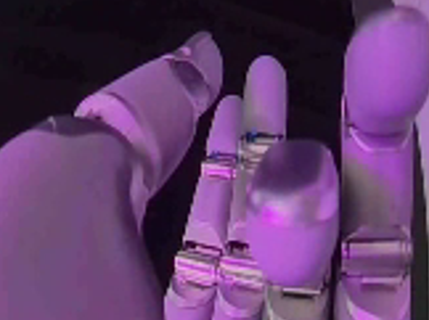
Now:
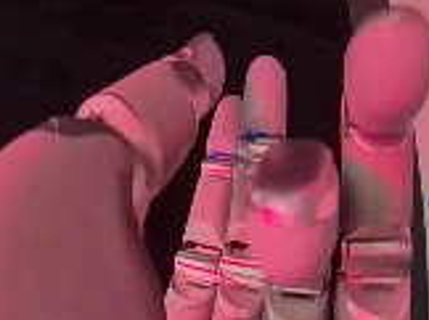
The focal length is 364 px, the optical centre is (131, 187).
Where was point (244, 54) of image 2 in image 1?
[245, 52]
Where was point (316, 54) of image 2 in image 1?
[319, 48]
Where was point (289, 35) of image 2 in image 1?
[291, 30]
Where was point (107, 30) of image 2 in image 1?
[109, 24]
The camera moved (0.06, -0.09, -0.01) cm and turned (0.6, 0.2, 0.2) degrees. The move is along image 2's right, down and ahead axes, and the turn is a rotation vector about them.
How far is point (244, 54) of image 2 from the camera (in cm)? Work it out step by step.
In image 1: (245, 52)
Lens distortion: too large to triangulate
Depth ≈ 80.9 cm
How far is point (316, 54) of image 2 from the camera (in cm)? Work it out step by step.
In image 1: (319, 48)
Lens distortion: too large to triangulate
Depth ≈ 80.7 cm
